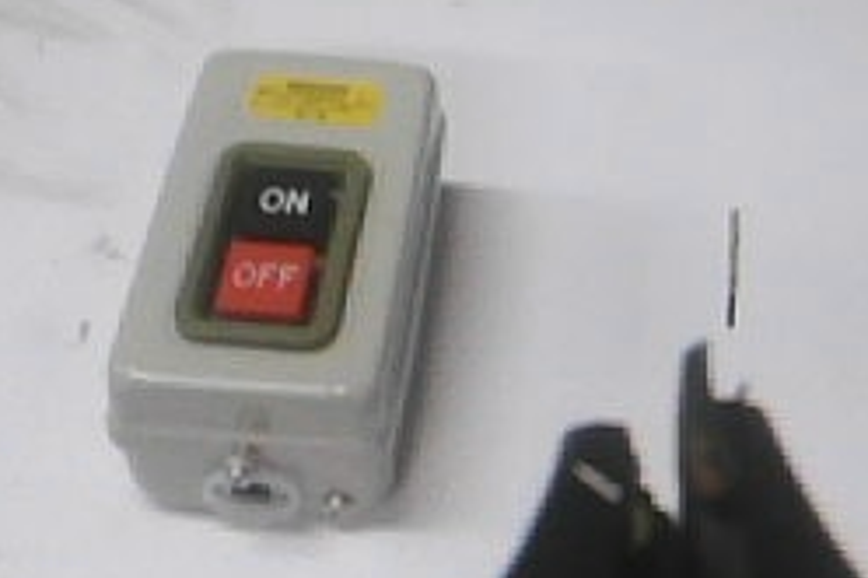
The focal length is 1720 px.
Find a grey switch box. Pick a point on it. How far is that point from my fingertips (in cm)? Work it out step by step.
Where the fingertips would meet: pixel (684, 551), depth ~ 11.7 cm
Grey switch box: pixel (267, 345), depth ~ 34.7 cm
Ahead = object depth - fingertip depth = 34.7 - 11.7 = 23.0 cm
Right of the fingertips ~ -7.8 cm
Down from the fingertips ~ 2.2 cm
Total distance = sqrt(ahead**2 + right**2 + down**2) = sqrt(23.0**2 + (-7.8)**2 + 2.2**2) = 24.4 cm
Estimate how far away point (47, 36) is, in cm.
47.3
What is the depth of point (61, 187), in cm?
43.7
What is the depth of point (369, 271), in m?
0.36
